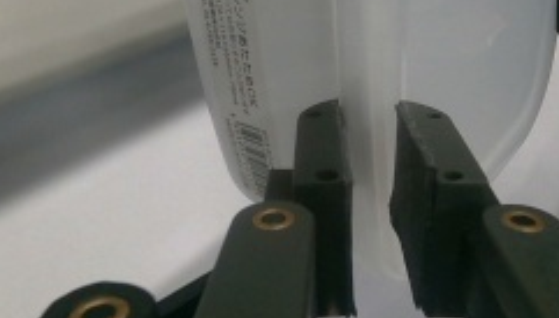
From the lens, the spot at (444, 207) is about 0.081 m away.
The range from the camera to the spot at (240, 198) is 0.244 m.
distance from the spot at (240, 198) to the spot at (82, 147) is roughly 0.075 m
